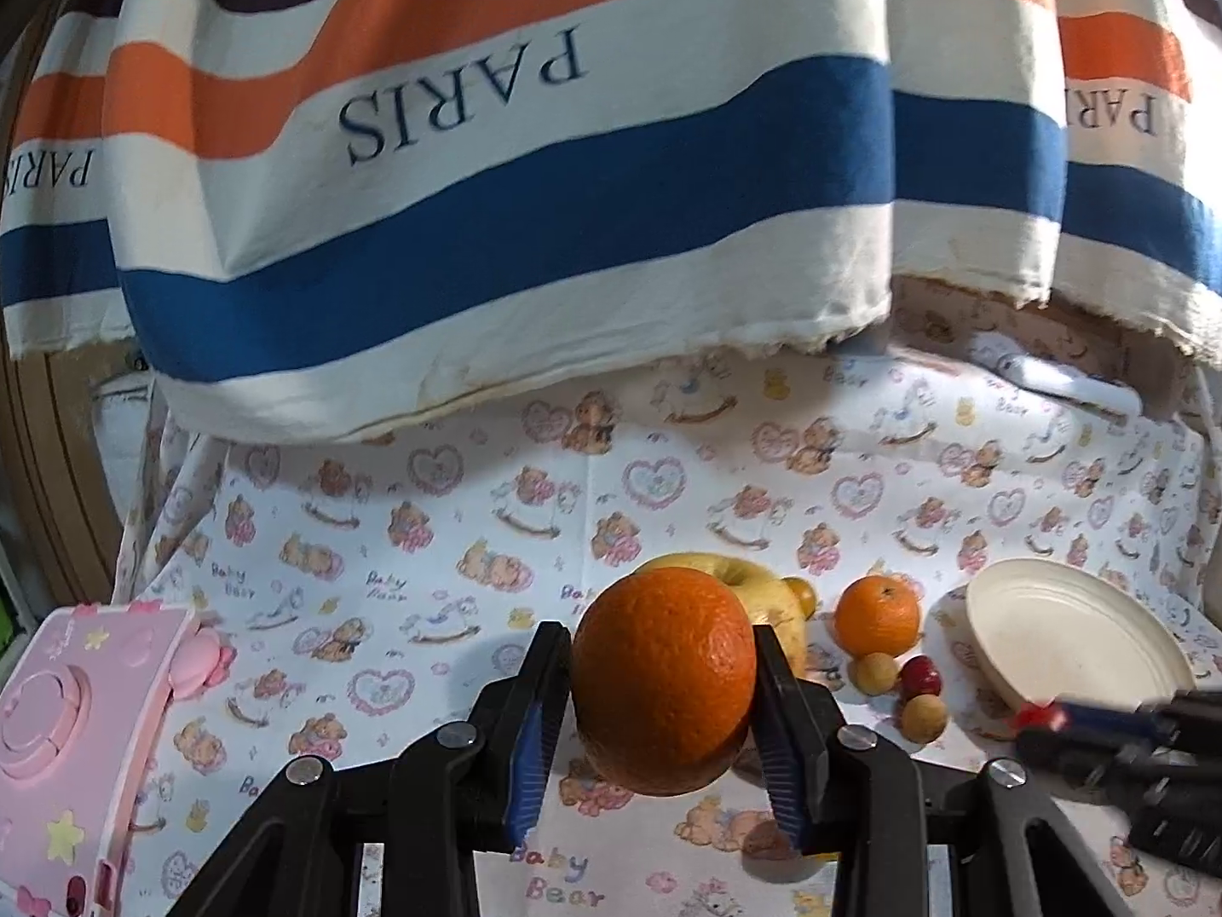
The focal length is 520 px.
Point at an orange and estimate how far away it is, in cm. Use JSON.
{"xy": [664, 654], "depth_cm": 9.0}
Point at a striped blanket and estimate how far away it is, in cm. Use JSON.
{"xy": [366, 184], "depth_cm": 18.9}
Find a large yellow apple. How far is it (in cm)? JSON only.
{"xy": [769, 600], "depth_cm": 19.7}
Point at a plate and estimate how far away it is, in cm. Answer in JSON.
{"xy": [1057, 631], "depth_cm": 27.0}
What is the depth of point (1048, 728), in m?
0.132
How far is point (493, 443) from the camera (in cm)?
29.4
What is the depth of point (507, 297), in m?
0.210
